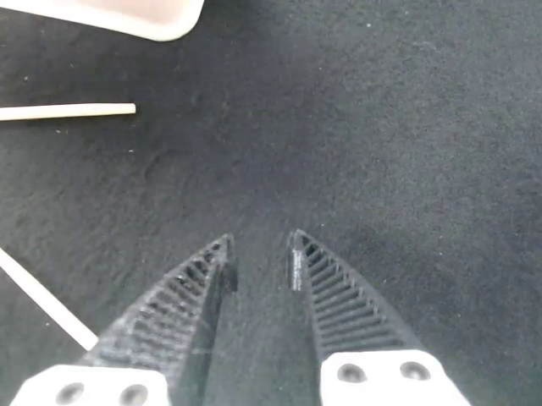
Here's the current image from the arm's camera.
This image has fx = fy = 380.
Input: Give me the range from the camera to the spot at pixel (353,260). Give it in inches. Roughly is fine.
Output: The camera is 7 in from the spot at pixel (353,260).
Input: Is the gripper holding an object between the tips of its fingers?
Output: No, the space between the fingertips is empty.
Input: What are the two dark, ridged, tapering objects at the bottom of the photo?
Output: The gripper's fingers
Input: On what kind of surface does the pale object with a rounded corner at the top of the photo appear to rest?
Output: The pale object appears to rest on a dark, speckled surface.
